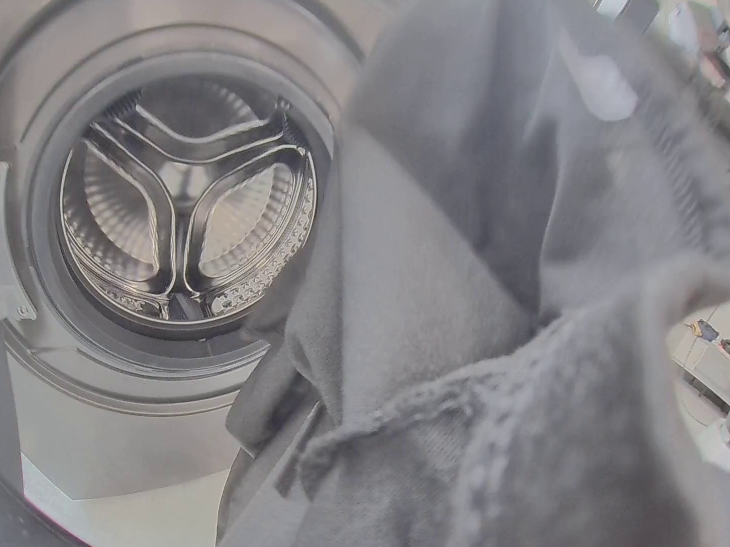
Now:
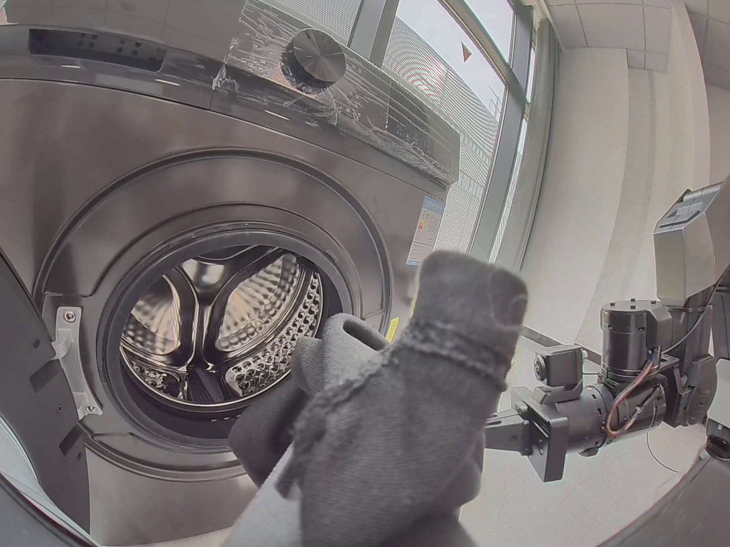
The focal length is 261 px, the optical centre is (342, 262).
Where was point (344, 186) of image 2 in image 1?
[342, 20]
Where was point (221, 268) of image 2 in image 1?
[205, 174]
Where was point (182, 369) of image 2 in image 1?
[162, 297]
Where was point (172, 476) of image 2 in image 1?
[135, 410]
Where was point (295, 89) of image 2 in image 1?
out of view
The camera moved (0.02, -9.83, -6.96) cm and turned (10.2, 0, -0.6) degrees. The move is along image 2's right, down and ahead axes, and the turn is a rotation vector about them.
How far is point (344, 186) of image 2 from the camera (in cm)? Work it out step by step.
Same point in image 1: (342, 20)
Lens distortion: too large to triangulate
Depth ≈ 29.1 cm
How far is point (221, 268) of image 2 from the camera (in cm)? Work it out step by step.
Same point in image 1: (205, 174)
Lens distortion: too large to triangulate
Depth ≈ 51.5 cm
